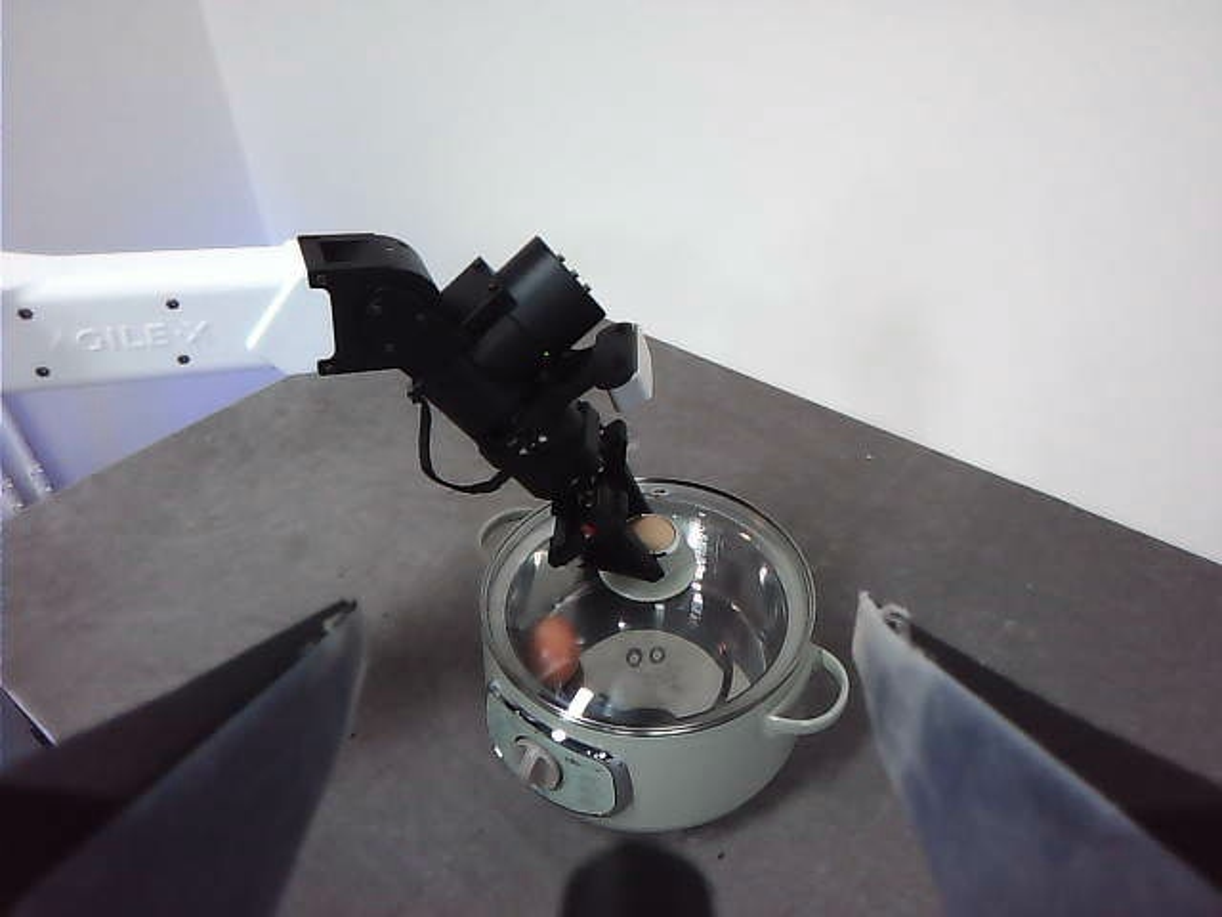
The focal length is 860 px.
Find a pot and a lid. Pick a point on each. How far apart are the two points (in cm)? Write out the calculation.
Pot: pixel (642, 698), depth: about 67.1 cm
Lid: pixel (625, 654), depth: about 70.0 cm
Difference across the image: about 3.0 cm
Depth difference = 70.0 - 67.1 = 2.9 cm
Total distance = sqrt(difference across the image^2 + depth difference^2) = sqrt(3.0^2 + 2.9^2) = 4.2 cm
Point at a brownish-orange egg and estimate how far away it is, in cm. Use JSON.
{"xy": [554, 639], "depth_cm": 66.1}
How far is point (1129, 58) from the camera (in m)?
0.665
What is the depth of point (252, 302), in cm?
40.2
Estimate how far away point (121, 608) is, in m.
0.777
